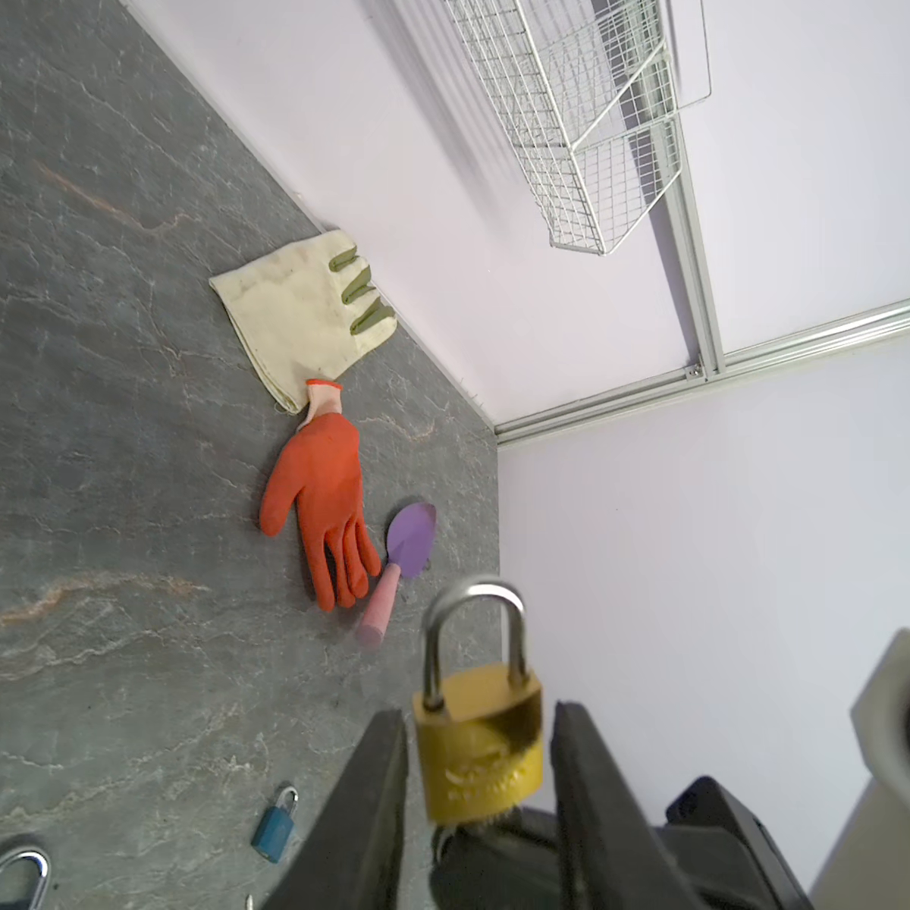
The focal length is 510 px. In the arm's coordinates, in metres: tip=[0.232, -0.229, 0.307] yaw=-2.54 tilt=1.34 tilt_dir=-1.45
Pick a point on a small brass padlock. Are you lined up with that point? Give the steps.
Small brass padlock: pixel (477, 749)
Where the gripper would land if it went straight down: (466, 743)
Offset right in the picture ≈ 0.000 m
Offset up in the picture ≈ -0.001 m
Picture right, in the arm's axes = (cos(yaw), sin(yaw)) = (cos(-2.54), sin(-2.54)) = (-0.824, -0.566)
Picture up, in the arm's axes = (-sin(yaw), cos(yaw)) = (0.566, -0.824)
Move = offset right × picture right + offset up × picture up = 0.000 × (-0.824, -0.566) + (-0.001) × (0.566, -0.824) = (-0.001, 0.001) m
Target = tip + move = (0.232, -0.229) + (-0.001, 0.001) = (0.231, -0.228) m
Distance to move = √((-0.001)² + 0.001²) = 0.001 m
Lined up (within 0.02 m)? 0.001 < 0.02, so yes
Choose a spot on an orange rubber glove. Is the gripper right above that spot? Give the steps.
Orange rubber glove: pixel (323, 487)
Where the gripper would land if it went straight down: (466, 743)
Offset right in the picture ≈ 0.219 m (measured parallel to the ground, though from here the point appears left of the landing spot)
Offset up in the picture ≈ 0.224 m
Picture right, in the arm's axes = (cos(yaw), sin(yaw)) = (cos(-2.54), sin(-2.54)) = (-0.824, -0.566)
Picture up, in the arm's axes = (-sin(yaw), cos(yaw)) = (0.566, -0.824)
Move = offset right × picture right + offset up × picture up = 0.219 × (-0.824, -0.566) + 0.224 × (0.566, -0.824) = (-0.054, -0.309) m
Target = tip + move = (0.232, -0.229) + (-0.054, -0.309) = (0.178, -0.538) m
Distance to move = √((-0.054)² + (-0.309)²) = 0.314 m
Lined up (within 0.02 m)? 0.314 ≥ 0.02, so no
